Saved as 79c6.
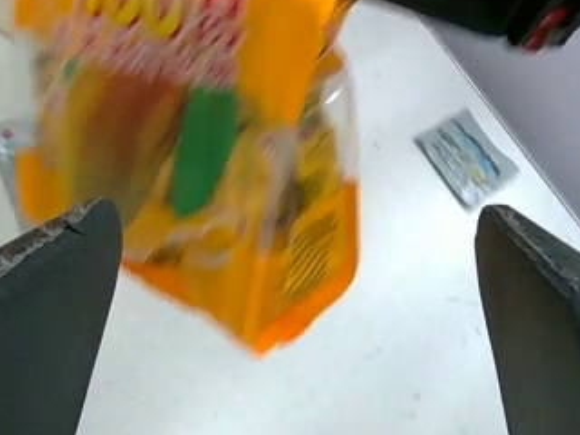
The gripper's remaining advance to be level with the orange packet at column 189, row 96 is 6.2 centimeters.
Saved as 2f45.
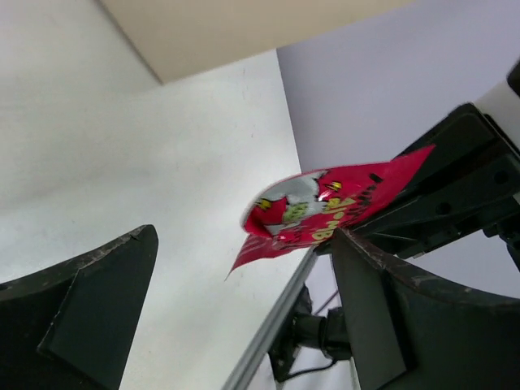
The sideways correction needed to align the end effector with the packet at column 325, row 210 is 4.1 centimeters right.
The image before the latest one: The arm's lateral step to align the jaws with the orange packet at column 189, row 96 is 3.4 centimeters left.
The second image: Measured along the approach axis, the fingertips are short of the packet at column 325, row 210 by 1.5 centimeters.
